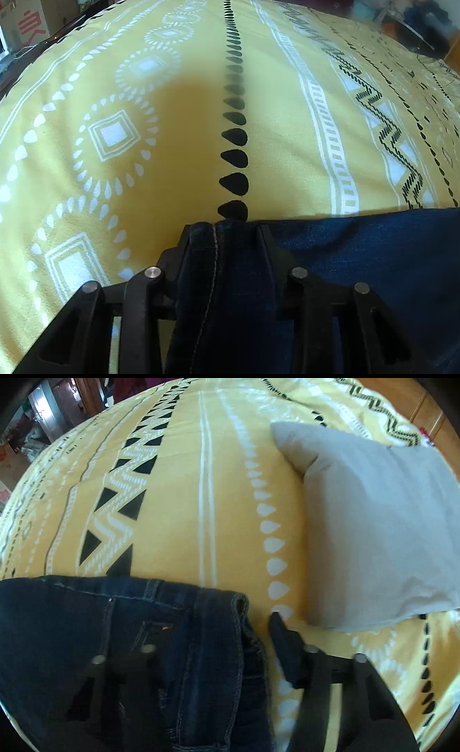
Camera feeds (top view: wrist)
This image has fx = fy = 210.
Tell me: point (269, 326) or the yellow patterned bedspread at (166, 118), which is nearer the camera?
It looks like point (269, 326) is nearer.
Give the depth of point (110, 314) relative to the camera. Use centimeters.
6 centimeters, roughly.
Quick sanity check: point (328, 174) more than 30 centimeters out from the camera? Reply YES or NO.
NO
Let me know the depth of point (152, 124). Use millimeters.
Roughly 155 millimeters.
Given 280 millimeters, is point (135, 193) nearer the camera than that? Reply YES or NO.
YES
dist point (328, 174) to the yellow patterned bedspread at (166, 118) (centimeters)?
I'd say 14 centimeters.
